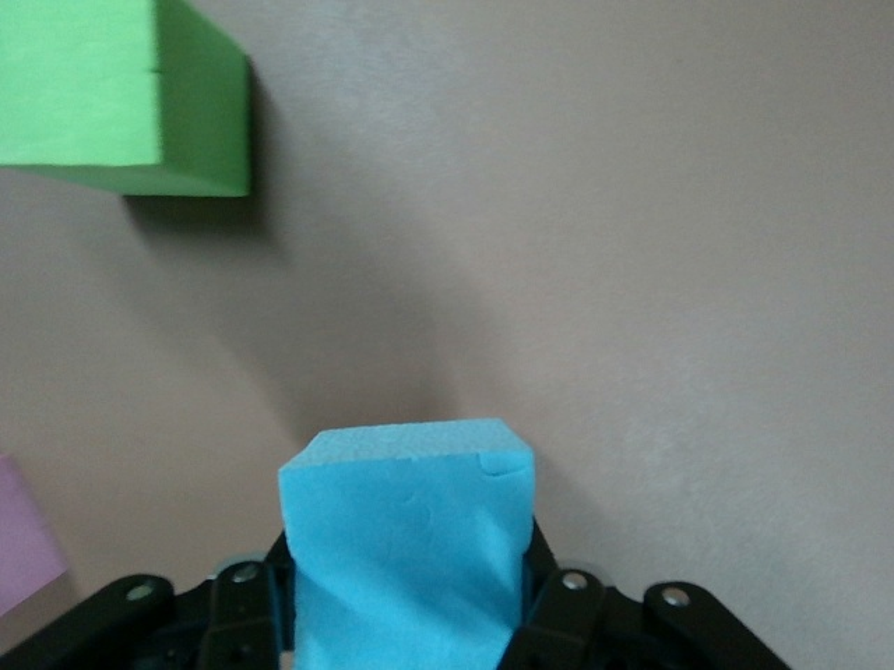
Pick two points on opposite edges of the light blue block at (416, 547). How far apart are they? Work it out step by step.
Physical size ~ 5.3 cm
Edges: (294, 555), (528, 541)
Size in the image = sqrt((528 - 294)**2 + (555 - 541)**2) = 234 px
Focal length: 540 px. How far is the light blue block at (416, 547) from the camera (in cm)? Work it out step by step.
Distance from the camera = focal length * physical size / size in the image = 540 * 5.3 / 234 = 12.2 cm
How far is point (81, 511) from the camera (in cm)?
25.1
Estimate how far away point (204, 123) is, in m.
0.192
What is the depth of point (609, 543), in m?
0.231
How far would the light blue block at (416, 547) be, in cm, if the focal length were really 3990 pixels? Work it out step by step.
Distance from the camera = focal length * physical size / size in the image = 3990 * 5.3 / 234 = 90.4 cm
